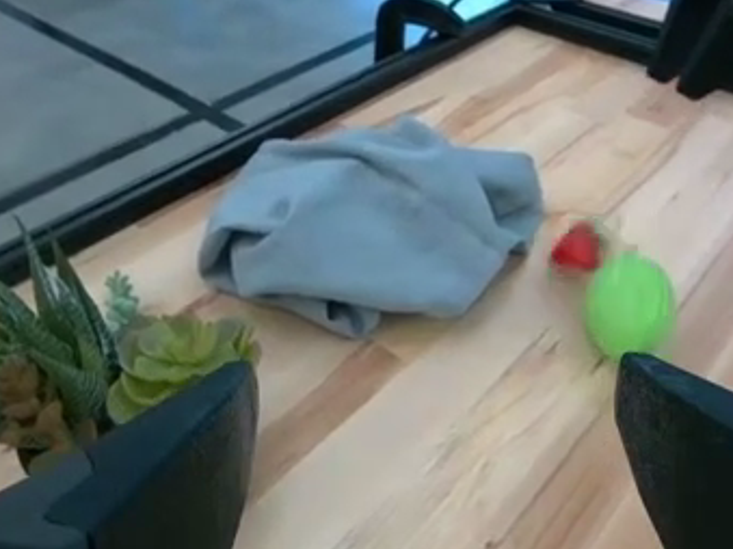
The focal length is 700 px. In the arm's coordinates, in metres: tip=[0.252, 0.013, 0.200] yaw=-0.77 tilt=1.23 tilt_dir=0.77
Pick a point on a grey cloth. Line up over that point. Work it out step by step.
Grey cloth: pixel (372, 225)
Where the gripper would land: below the image
Error right in the image ≈ 0.004 m
Error up in the image ≈ 0.267 m
Image right, in the arm's axes = (cos(yaw), sin(yaw)) = (cos(-0.77), sin(-0.77)) = (0.718, -0.696)
Image up, in the arm's axes = (-sin(yaw), cos(yaw)) = (0.696, 0.718)
Move = error right × image right + error up × image up = 0.004 × (0.718, -0.696) + 0.267 × (0.696, 0.718) = (0.189, 0.189) m
Goal = tip + move = (0.252, 0.013) + (0.189, 0.189) = (0.441, 0.202) m
Distance to move = √(0.189² + 0.189²) = 0.267 m
Lined up before the move (within 0.02 m)? 0.267 ≥ 0.02, so no
